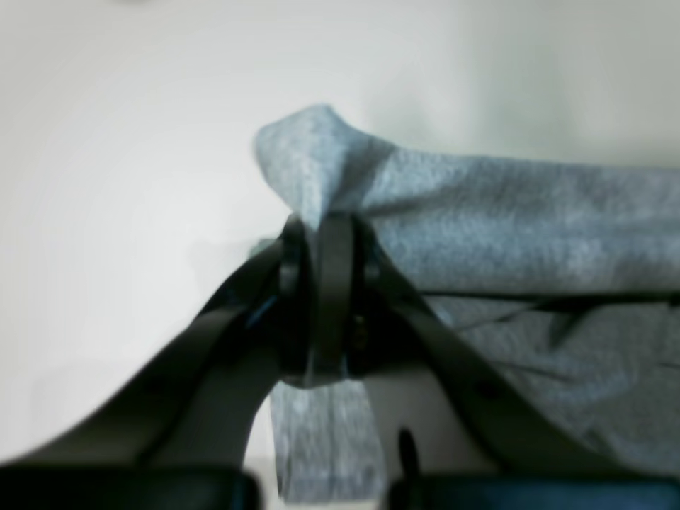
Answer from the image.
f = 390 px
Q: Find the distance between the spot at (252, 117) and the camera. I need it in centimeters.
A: Maybe 22.3 cm.
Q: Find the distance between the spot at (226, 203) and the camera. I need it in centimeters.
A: Maybe 21.3 cm.
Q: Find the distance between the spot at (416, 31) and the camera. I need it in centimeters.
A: Maybe 24.2 cm.
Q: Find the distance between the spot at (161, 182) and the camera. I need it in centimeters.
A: Maybe 21.3 cm.
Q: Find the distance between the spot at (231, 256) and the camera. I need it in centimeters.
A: Maybe 20.8 cm.
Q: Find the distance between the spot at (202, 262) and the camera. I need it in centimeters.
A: Maybe 20.6 cm.
